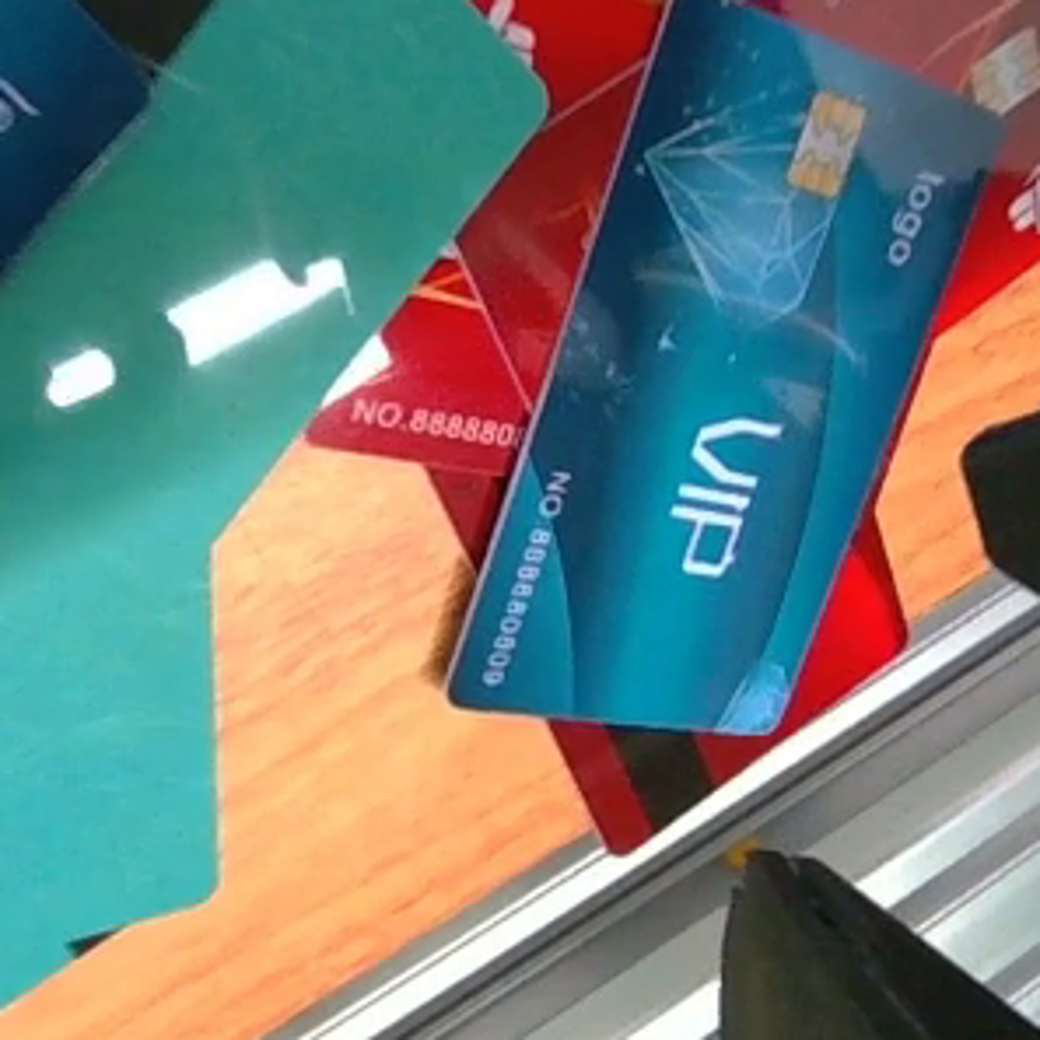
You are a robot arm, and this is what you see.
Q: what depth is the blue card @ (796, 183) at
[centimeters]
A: The camera is 15.8 cm from the blue card @ (796, 183).
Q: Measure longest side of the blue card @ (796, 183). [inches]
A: It's 3.3 in long.
